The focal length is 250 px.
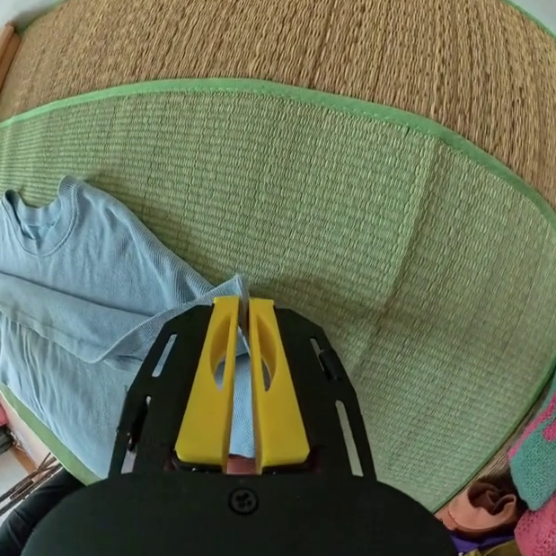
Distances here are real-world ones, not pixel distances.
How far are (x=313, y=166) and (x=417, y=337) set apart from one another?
0.17m

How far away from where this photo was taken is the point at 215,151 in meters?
0.21

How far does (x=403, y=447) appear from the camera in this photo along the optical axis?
0.717 ft

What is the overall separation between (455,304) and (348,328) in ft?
0.33

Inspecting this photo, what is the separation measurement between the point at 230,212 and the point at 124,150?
0.15m

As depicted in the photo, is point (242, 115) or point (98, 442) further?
point (98, 442)

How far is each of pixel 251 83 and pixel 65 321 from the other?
364mm

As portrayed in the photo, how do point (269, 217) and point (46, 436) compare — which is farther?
point (46, 436)

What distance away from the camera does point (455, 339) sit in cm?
19.7

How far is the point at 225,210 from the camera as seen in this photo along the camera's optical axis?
22.1 cm

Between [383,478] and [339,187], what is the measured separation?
308 millimetres

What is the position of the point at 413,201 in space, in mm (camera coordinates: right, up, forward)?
(108, 62, 184)

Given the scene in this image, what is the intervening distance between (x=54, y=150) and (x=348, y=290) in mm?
436

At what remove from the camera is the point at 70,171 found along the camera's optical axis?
0.822ft

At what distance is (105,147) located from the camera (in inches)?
9.29

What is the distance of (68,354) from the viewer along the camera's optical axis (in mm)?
277

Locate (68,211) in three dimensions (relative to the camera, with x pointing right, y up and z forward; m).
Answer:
(-0.252, 0.091, 0.237)

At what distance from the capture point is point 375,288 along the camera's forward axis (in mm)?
201

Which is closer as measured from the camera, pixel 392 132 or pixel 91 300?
pixel 392 132

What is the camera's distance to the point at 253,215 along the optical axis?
21.9cm

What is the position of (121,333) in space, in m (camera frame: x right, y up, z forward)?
(-0.178, -0.061, 0.247)
